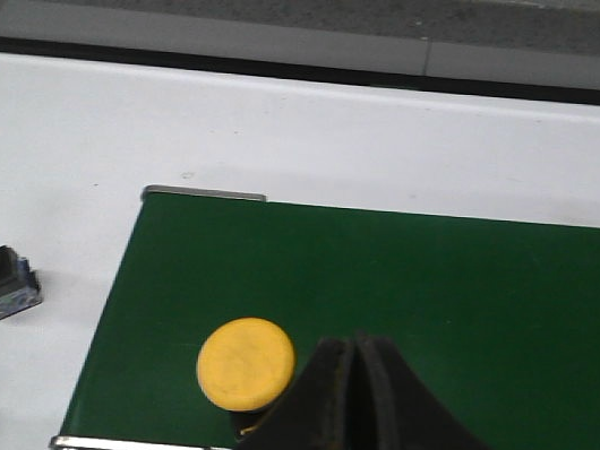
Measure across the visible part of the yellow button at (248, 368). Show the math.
Actual size ≈ 4.1 cm
Endpoints: (208, 399), (289, 337)
Size in the image = sqrt((289 - 208)^2 + (399 - 337)^2) = 102 px
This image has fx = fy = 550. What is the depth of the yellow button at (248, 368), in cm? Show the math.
Depth = focal length * actual size / size in the image = 550 * 4.1 / 102 = 22.1 cm
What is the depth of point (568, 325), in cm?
30.8
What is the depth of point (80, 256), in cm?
40.6
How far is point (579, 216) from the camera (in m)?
0.426
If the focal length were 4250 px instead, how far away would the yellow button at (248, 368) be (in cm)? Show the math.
Depth = focal length * actual size / size in the image = 4250 * 4.1 / 102 = 170.8 cm
